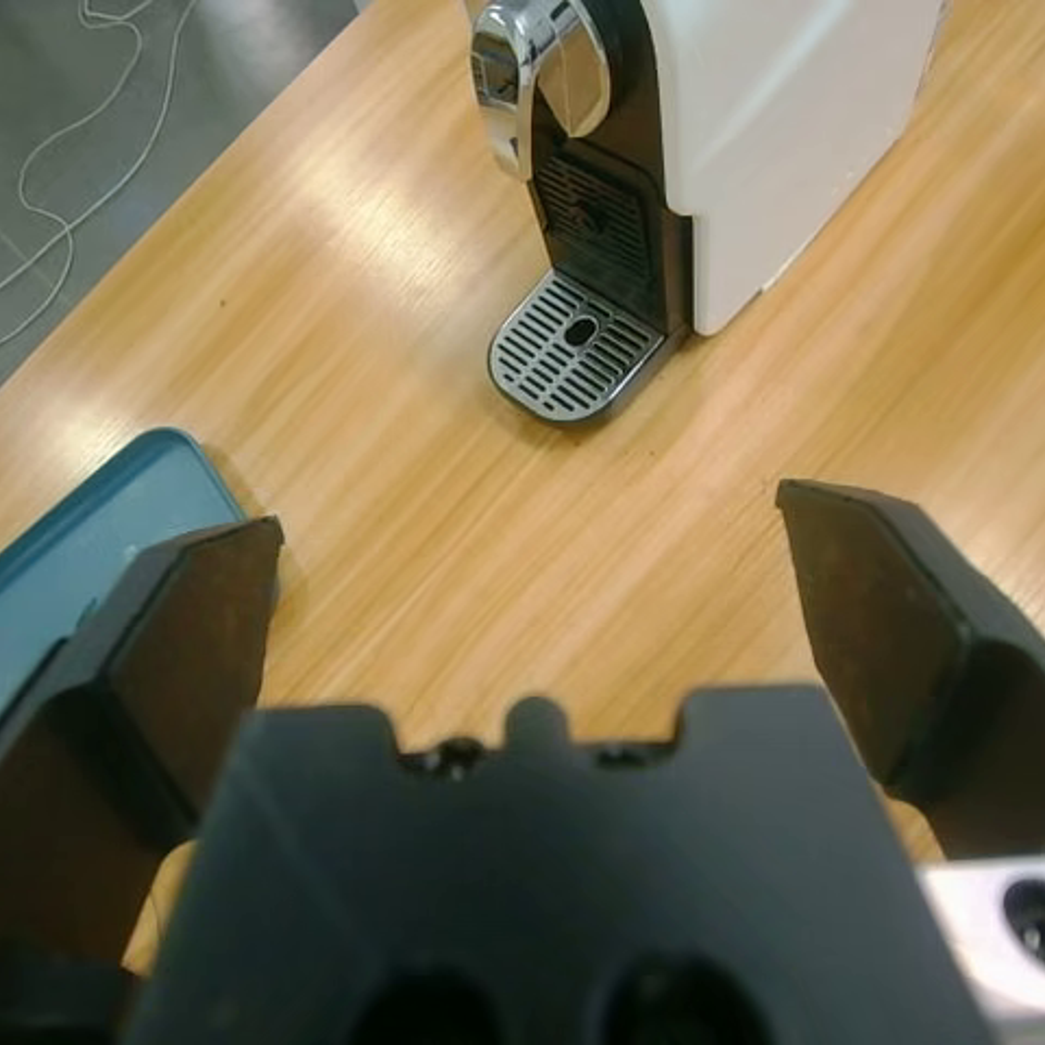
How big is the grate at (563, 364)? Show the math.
Physical size ≈ 7.4 cm
Edge pixels: (533, 412), (604, 300)
Size in pixels = √((604 - 533)² + (412 - 300)²) = 133 px
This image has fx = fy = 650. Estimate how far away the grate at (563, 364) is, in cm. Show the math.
Distance = focal length · physical size / size in pixels = 650 · 7.4 / 133 = 36.2 cm
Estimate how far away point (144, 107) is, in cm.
181.6
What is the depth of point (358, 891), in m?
0.045
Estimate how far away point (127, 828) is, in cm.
7.9
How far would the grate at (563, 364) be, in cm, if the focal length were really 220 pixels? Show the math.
Distance = focal length · physical size / size in pixels = 220 · 7.4 / 133 = 12.2 cm
